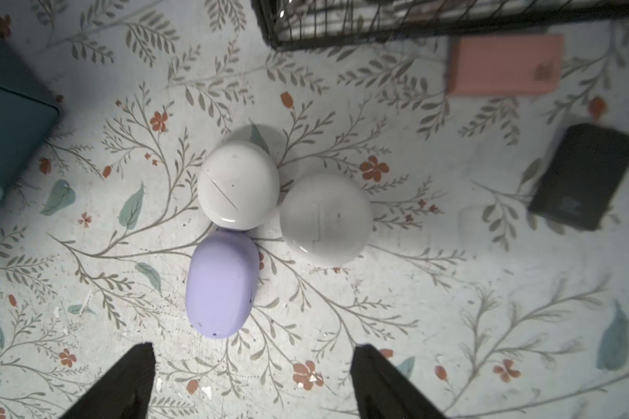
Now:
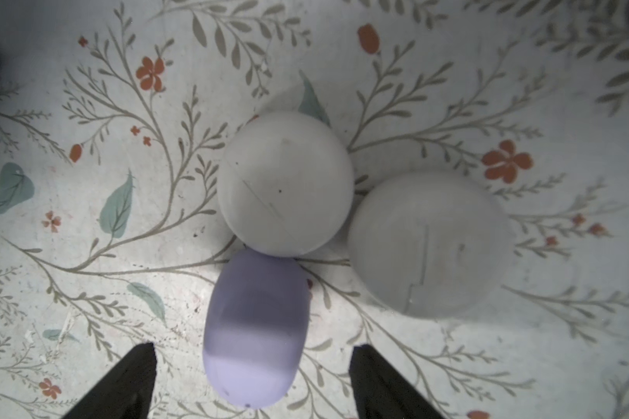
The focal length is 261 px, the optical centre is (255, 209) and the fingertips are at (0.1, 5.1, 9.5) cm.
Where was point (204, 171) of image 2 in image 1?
[191, 180]
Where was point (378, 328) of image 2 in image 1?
[309, 287]
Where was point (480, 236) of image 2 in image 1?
[350, 208]
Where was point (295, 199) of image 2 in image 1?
[242, 190]
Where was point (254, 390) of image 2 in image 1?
[218, 322]
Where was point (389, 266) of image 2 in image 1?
[300, 231]
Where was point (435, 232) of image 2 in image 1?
[323, 206]
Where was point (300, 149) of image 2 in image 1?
[243, 160]
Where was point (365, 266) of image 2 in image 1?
[288, 233]
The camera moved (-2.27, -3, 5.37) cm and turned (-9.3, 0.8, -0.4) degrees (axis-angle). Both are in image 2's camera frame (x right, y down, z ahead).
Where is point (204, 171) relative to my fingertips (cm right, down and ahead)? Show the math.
Match in image 1: (191, 180)
Lens distortion: small
With the camera's turn undone = (191, 180) rotated by (9.3, -0.8, 0.4) degrees = (185, 135)
Parallax in y = 135 - 171 = -36 px
Pixels from centre = 135 - 209 = -74 px
Depth = (focal length × move down - pixels from centre × move ahead) / parallax = (261 × (-3) - (-74) × 5.37) / (-36) = (-783 - (-397.38)) / (-36) = -385.62 / (-36) = 10.7 cm
Right of the camera = (x - centre x) × depth / focal length = (204 - 255) × 10.7 / 261 = -2.1 cm
Down from the camera = (y - centre y) × depth / focal length = (171 - 209) × 10.7 / 261 = -1.6 cm
Offset = (right, down, depth) - fingertips = (-2.1, -1.6, 10.7) - (0.1, 5.1, 9.5) = (-2.2, -6.7, 1.2) cm
Between the fingers? no
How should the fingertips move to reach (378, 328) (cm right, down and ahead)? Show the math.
Match in image 1: (309, 287)
Lens distortion: small
With the camera's turn undone = (309, 287) rotated by (9.3, -0.8, 0.4) degrees = (303, 243)
Parallax in y = 243 - 328 = -85 px
Pixels from centre = 243 - 209 = 34 px
Depth = (focal length × move down - pixels from centre × move ahead) / parallax = (261 × (-3) - 34 × 5.37) / (-85) = (-783 - 182.58) / (-85) = -965.58 / (-85) = 11.4 cm
Right of the camera ≈ 5.4 cm
Down from the camera ≈ 4.9 cm
Offset = (right, down, depth) - fingertips = (5.4, 4.9, 11.4) - (0.1, 5.1, 9.5) = (5.3, -0.2, 1.9) cm
Between the fingers? no
